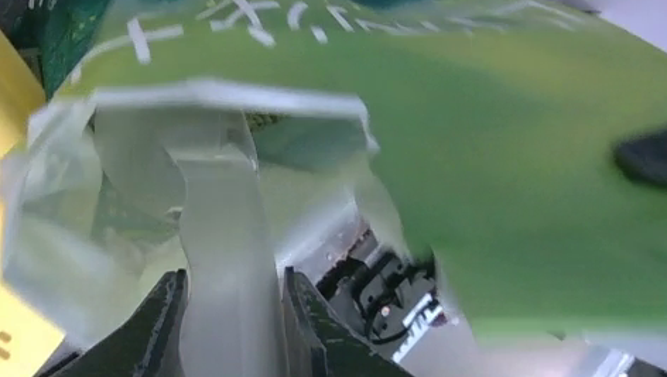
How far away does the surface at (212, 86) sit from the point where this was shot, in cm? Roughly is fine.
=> 14
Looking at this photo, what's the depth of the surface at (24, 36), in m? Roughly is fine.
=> 0.28
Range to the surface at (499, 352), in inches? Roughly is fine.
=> 29
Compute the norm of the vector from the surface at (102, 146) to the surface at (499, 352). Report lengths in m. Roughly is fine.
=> 0.66
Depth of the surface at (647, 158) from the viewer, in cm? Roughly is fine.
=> 16
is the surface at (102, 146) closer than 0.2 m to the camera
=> Yes
